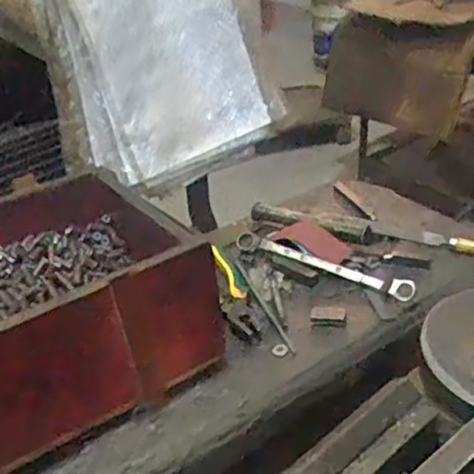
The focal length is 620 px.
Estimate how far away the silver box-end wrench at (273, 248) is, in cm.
82.7
